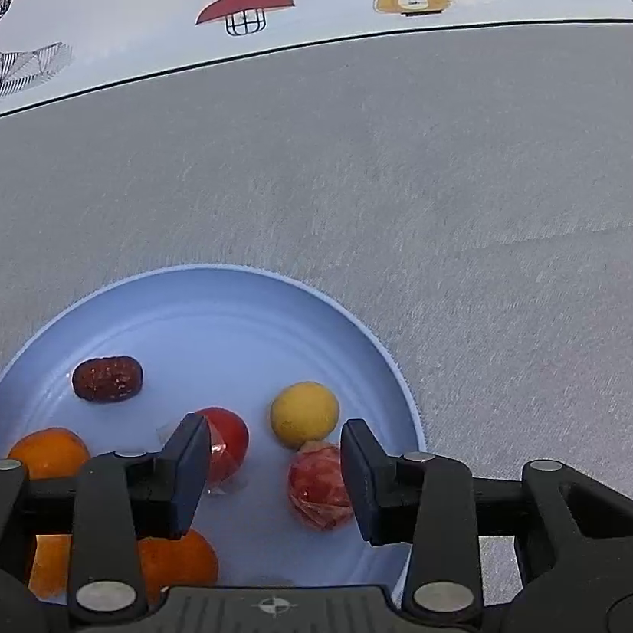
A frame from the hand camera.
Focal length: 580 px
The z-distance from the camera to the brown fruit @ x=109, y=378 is 9.8 inches.
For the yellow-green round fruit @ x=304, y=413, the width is 1.1 inches.
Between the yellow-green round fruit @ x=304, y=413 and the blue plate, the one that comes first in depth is the yellow-green round fruit.
